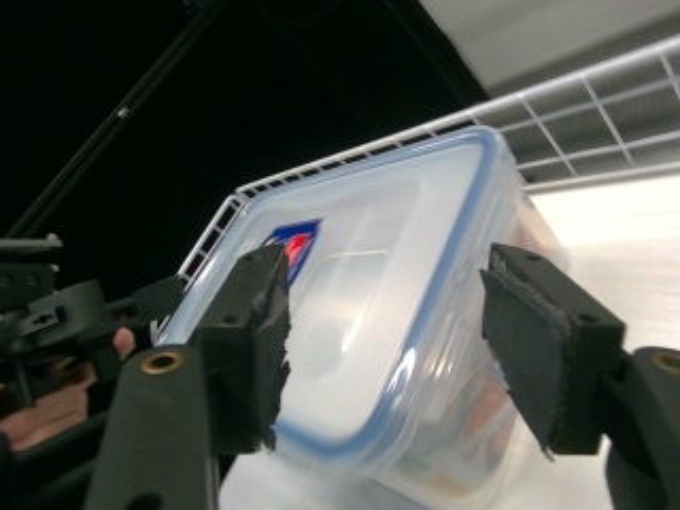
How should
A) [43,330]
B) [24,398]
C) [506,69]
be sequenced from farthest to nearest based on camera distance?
1. [506,69]
2. [24,398]
3. [43,330]

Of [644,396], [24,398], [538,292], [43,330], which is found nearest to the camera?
[644,396]

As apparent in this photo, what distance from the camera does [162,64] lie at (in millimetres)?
1037

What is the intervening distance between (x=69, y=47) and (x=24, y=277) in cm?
88.7

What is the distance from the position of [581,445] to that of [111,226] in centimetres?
114.4

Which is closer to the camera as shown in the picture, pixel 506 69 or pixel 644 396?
pixel 644 396

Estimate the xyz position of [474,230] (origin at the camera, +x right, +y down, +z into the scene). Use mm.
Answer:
(42, -8, 144)

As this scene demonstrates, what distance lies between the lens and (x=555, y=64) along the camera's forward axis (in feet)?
4.45

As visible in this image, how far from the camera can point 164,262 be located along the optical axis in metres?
1.13

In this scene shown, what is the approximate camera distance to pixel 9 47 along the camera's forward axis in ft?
3.06

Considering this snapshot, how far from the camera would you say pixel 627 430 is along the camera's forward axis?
0.218 ft

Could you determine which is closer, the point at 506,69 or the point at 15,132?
the point at 15,132

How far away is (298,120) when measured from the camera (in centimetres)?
121.2

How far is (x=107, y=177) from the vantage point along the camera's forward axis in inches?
41.08

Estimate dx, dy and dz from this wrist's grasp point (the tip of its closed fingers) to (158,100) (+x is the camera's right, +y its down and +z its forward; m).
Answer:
(-0.425, -0.361, 0.945)

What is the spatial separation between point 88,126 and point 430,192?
1.06 meters

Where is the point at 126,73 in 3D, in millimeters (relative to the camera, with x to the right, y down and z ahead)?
(-473, -403, 1026)

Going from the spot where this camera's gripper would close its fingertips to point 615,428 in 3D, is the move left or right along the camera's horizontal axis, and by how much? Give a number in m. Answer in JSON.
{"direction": "right", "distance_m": 0.031}

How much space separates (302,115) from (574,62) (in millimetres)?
801

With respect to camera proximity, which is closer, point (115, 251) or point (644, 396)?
point (644, 396)

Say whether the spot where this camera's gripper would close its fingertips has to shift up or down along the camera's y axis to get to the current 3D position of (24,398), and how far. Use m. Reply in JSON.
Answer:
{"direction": "down", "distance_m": 0.078}

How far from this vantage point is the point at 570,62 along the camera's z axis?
4.315 ft

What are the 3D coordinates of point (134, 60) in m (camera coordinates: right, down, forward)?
(-0.454, -0.432, 1.026)

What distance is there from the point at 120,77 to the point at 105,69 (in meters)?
0.03

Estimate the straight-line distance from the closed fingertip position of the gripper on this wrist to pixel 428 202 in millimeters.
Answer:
66

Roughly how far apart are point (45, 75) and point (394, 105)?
82.5cm

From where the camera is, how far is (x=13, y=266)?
0.30 m
